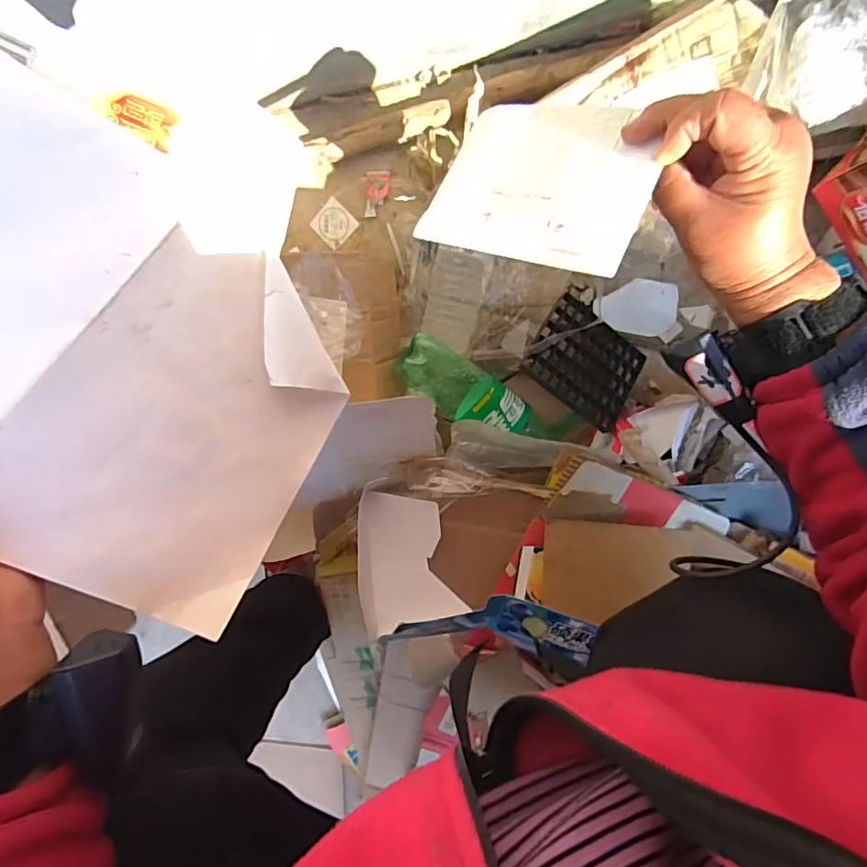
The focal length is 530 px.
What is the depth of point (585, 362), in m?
0.609
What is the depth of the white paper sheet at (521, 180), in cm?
34.0
